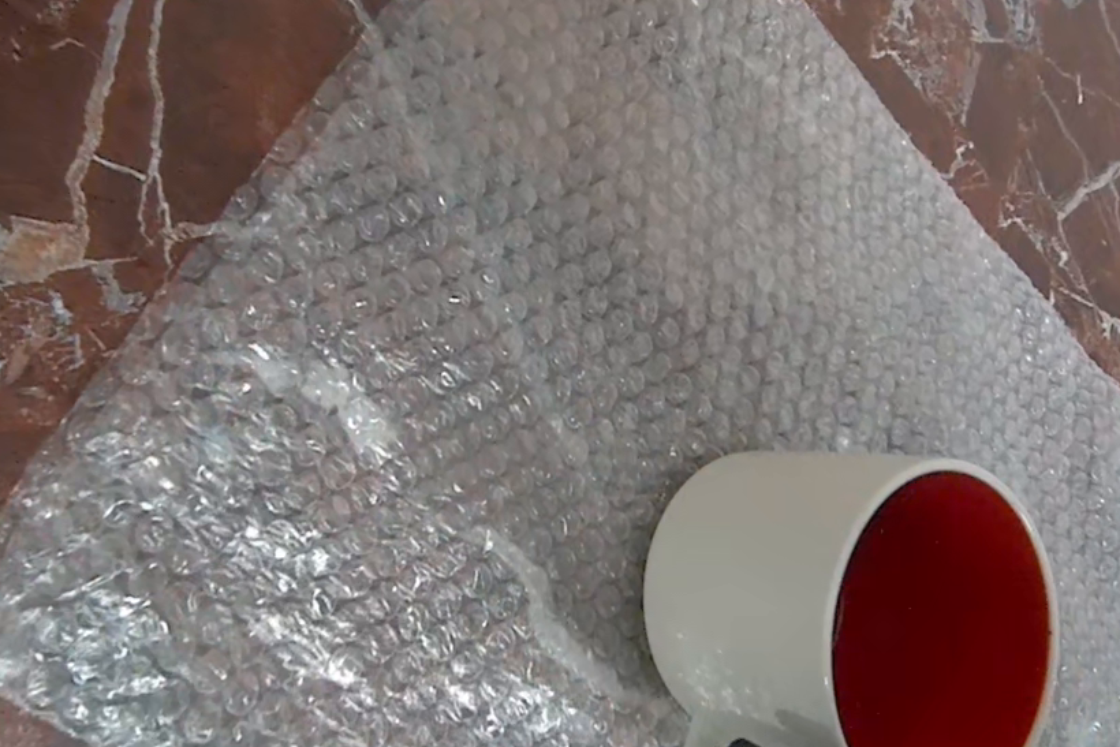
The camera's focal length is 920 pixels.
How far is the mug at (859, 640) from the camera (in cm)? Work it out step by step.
Real span ≈ 10.8 cm
Edges: (660, 670), (1054, 611)
Span in the image = sqrt((1054 - 660)^2 + (670 - 611)^2) = 398 px
Depth = focal length * real span / span in the image = 920 * 10.8 / 398 = 25.0 cm
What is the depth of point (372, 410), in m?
0.253
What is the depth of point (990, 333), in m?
0.368
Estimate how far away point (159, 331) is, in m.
0.230
